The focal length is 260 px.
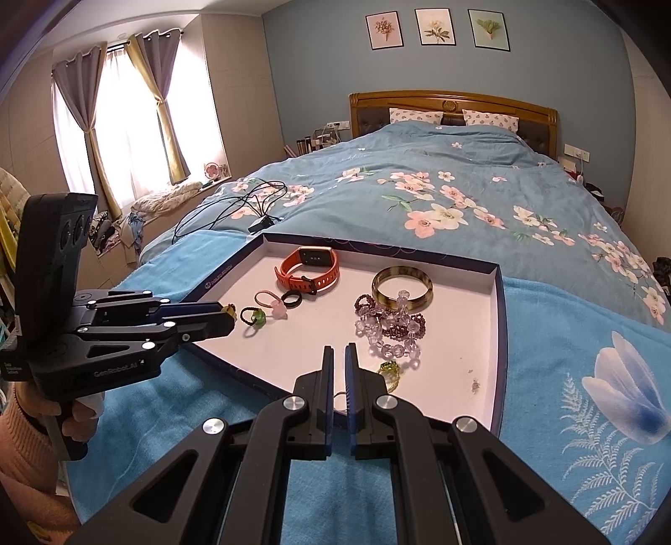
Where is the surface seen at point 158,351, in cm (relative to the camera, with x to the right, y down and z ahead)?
(-9.7, 3.3, 11.2)

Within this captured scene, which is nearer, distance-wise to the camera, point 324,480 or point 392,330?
point 324,480

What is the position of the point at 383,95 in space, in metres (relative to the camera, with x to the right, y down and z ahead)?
(0.394, -1.664, 1.715)

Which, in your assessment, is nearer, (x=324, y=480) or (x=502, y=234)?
(x=324, y=480)

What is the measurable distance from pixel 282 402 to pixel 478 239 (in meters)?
0.476

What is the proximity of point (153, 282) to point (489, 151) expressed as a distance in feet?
5.503

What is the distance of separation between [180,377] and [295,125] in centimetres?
289.4

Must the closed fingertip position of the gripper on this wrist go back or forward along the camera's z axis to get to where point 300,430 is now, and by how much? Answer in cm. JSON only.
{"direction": "back", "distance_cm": 5.8}

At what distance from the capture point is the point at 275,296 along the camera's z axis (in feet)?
0.873

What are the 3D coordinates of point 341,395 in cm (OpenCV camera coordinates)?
(0.3, 7.6, 17.5)

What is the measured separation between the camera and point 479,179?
0.785 meters

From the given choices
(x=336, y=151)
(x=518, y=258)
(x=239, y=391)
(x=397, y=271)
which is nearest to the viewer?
(x=239, y=391)

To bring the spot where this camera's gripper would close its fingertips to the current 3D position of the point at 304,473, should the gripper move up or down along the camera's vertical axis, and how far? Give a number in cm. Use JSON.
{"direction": "down", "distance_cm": 8.1}

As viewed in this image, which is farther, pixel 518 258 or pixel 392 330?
pixel 518 258

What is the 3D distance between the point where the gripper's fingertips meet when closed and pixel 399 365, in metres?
0.077

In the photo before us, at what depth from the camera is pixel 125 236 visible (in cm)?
143.8

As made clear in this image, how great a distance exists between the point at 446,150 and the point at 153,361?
139.4cm

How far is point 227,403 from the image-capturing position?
0.585 feet

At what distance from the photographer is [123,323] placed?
14.4 cm

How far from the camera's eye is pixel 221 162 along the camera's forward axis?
211.8 cm

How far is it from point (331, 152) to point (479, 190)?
91.0cm

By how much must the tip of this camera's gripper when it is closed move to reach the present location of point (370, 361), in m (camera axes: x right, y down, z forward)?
(0.025, 0.019, 0.068)

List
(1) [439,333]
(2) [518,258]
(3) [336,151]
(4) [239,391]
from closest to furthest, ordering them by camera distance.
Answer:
(4) [239,391]
(1) [439,333]
(2) [518,258]
(3) [336,151]

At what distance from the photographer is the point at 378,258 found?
0.921ft

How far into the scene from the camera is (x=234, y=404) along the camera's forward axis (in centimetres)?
17.7

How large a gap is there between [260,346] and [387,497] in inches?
6.44

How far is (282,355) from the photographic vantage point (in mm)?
212
